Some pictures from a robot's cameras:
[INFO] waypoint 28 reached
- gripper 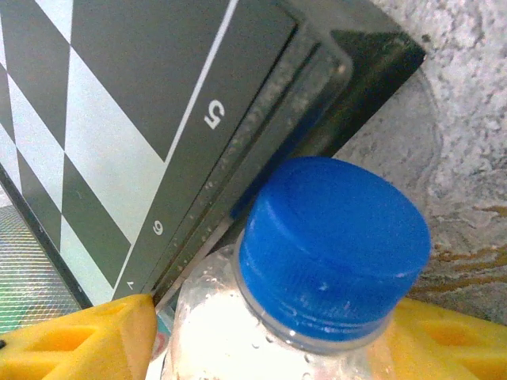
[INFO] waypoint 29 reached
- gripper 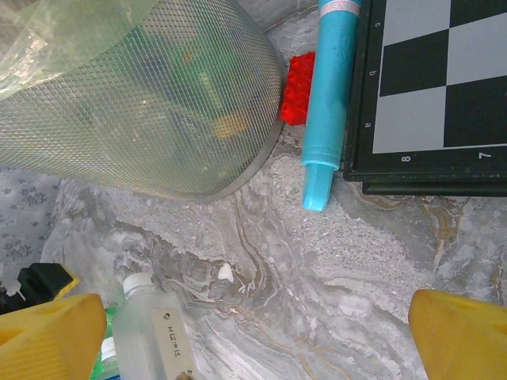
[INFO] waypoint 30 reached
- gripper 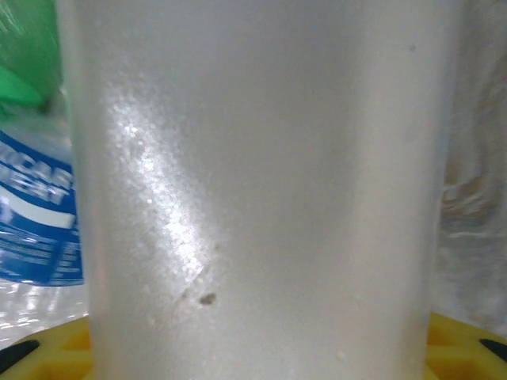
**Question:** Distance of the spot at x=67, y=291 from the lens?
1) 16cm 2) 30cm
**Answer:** 1)

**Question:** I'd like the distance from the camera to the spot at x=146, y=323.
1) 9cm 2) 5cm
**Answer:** 2)

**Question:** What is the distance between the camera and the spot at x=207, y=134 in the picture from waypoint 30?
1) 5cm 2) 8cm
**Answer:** 1)

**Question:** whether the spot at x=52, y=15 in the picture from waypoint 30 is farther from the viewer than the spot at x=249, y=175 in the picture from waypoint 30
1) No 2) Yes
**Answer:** 2)

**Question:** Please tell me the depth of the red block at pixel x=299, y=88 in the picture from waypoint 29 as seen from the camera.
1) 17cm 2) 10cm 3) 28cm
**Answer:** 3)

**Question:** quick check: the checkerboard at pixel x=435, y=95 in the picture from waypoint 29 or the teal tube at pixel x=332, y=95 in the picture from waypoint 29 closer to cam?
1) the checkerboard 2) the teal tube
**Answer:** 1)

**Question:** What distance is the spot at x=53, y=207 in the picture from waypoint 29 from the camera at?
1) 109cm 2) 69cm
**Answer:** 2)

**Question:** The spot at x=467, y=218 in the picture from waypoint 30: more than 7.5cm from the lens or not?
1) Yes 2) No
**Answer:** 1)

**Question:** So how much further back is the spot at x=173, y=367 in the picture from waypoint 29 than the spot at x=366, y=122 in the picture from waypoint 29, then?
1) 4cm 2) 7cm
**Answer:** 2)

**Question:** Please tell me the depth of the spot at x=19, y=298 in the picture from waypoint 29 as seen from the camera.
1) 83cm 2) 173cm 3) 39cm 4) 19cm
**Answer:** 3)

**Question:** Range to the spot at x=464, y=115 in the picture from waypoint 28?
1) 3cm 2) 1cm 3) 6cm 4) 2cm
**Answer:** 3)

